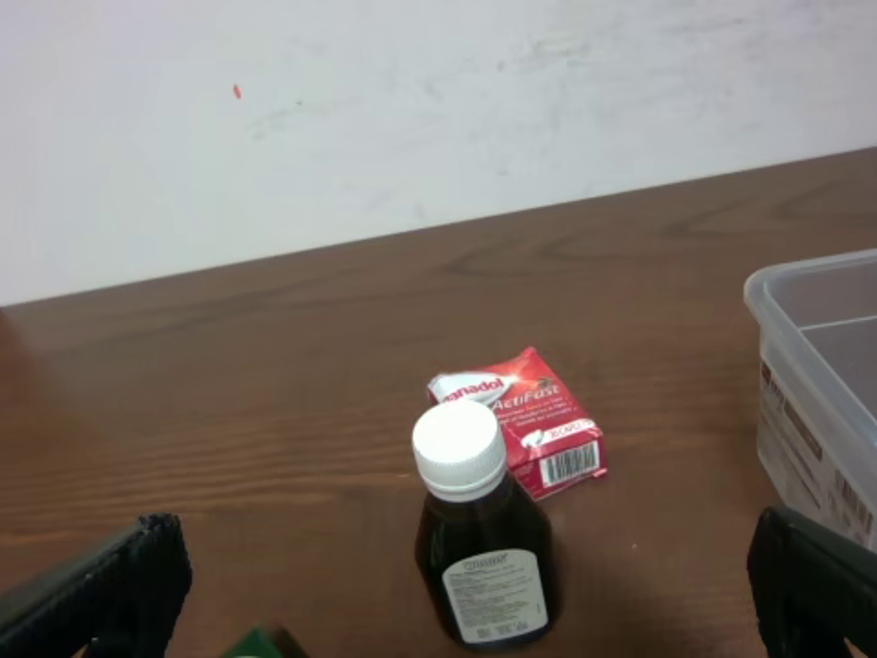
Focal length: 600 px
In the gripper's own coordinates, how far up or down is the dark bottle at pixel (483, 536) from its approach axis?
Go 3.3 in down.
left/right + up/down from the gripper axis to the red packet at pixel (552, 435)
Go 1.9 in right and 4.1 in down.
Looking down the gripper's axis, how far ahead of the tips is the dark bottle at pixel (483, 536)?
Around 3.3 in to go.
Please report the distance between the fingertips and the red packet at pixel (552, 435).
8.1 in in a straight line.
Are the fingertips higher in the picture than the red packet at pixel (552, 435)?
No.
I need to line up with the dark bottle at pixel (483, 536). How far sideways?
About 0.4 in right, I think.
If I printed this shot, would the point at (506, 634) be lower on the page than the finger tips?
Yes.
